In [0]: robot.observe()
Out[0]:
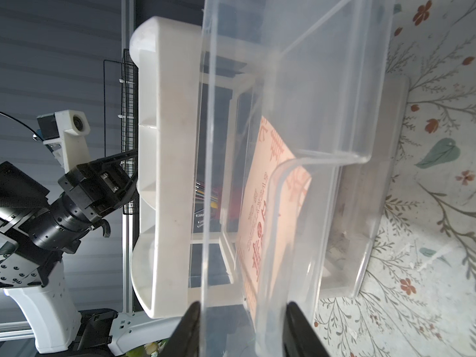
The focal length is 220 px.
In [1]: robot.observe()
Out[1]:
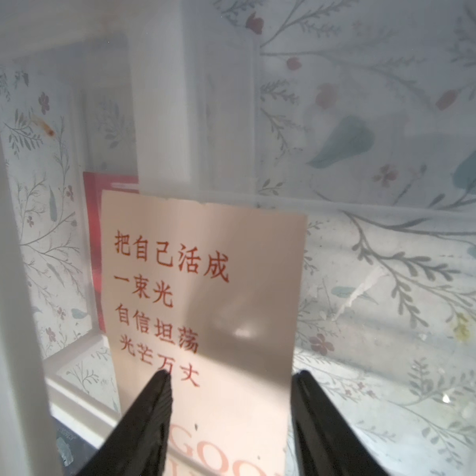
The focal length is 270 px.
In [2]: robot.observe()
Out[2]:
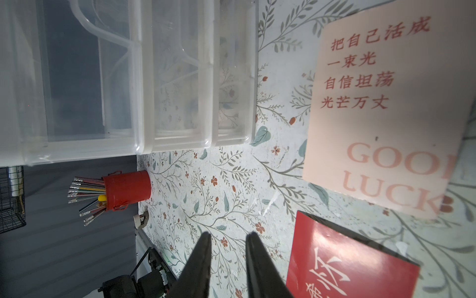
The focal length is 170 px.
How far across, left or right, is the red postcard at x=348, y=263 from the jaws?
right by 10.7 cm

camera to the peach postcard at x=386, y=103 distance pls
~13.0 cm

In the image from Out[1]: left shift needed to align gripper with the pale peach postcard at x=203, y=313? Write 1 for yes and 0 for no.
1

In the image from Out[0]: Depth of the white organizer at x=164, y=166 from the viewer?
~14.7 cm

